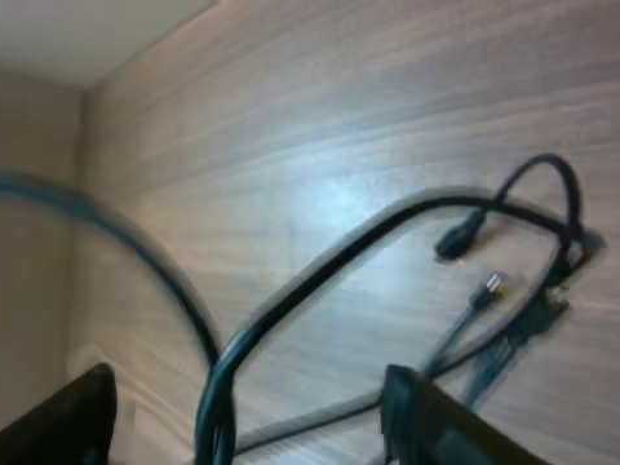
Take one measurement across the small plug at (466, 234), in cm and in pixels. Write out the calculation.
Actual size ≈ 4.4 cm
Endpoints: (438, 257), (485, 220)
Apparent size = √((485 - 438)² + (257 - 220)²) = 60 px
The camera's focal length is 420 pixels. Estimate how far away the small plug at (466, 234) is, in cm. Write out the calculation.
Distance from the camera = focal length × actual size / apparent size = 420 × 4.4 / 60 = 30.8 cm
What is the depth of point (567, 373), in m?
0.272
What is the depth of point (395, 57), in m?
0.379
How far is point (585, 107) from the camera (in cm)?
27.4
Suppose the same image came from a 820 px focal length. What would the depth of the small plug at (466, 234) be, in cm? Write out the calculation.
Distance from the camera = focal length × actual size / apparent size = 820 × 4.4 / 60 = 60.1 cm
